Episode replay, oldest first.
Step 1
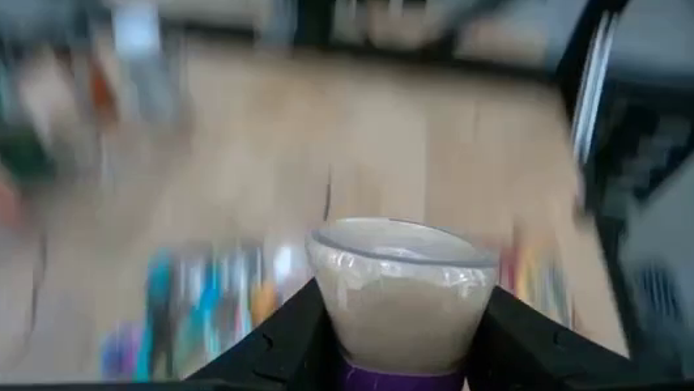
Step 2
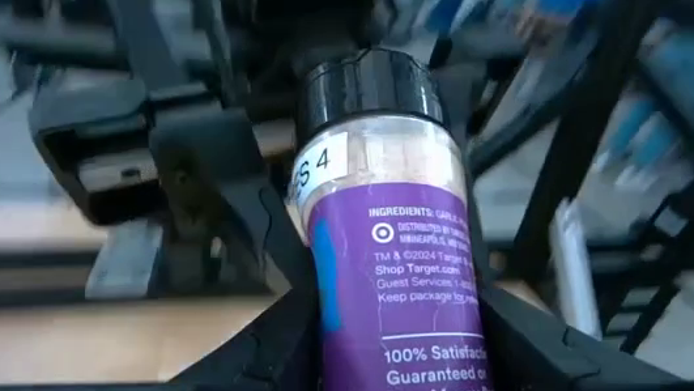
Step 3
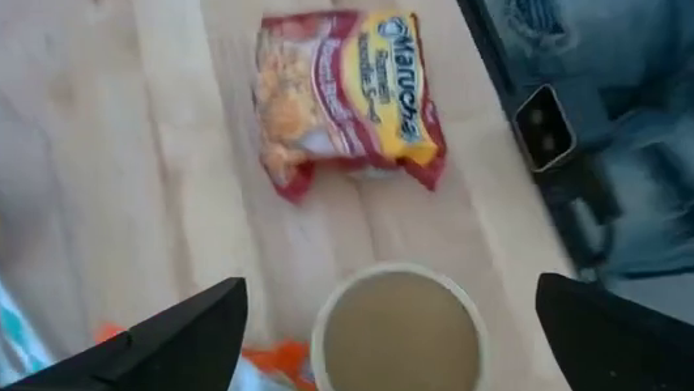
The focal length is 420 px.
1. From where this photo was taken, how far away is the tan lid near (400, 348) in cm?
12.7cm.
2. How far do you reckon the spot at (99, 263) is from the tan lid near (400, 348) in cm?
19.6cm.
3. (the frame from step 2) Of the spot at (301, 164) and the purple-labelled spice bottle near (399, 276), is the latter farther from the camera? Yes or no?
No.
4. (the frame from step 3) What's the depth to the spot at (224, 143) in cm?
27.0cm.
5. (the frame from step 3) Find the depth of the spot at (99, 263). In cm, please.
24.2cm.
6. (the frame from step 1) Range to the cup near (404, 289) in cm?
7.3cm.
